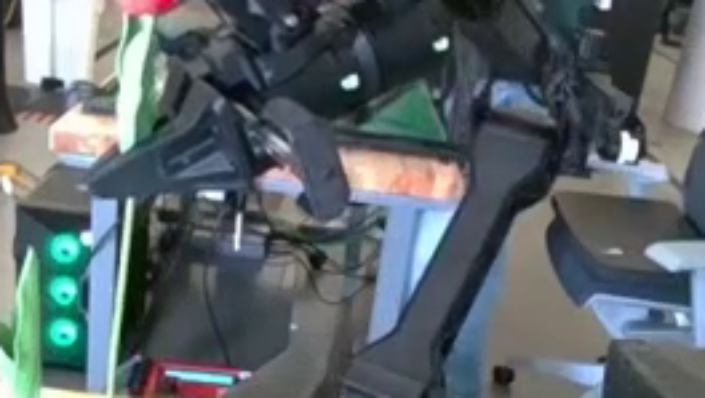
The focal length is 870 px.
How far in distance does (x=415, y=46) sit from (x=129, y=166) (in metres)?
0.160

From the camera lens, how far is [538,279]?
324.5 centimetres

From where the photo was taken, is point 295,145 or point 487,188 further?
point 487,188

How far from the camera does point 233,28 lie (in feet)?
1.418

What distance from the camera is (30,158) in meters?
3.759

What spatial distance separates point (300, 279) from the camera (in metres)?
2.579

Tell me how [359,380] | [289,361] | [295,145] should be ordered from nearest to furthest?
[289,361] → [295,145] → [359,380]

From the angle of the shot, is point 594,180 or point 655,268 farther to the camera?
point 594,180

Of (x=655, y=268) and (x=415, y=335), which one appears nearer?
(x=415, y=335)

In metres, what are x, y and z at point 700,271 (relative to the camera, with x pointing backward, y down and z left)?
(-1.898, 0.163, -0.786)

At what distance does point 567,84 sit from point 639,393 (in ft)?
1.981

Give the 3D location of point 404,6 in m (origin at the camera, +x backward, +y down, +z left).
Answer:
(-0.451, -0.099, -0.028)

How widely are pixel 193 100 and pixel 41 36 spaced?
4.154 metres

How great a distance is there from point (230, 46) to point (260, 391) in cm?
37.3

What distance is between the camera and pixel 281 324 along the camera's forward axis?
91.36 inches

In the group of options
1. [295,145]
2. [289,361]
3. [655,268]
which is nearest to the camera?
[289,361]

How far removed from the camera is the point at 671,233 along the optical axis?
221.2cm

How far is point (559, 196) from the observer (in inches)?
97.62

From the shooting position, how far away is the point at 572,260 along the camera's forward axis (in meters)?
2.136

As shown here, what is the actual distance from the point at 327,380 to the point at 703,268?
1.982 meters

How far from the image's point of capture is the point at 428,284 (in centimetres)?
66.9

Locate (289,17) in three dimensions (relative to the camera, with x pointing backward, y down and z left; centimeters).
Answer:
(-42.1, -8.6, 2.9)

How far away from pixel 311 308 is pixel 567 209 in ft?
2.499
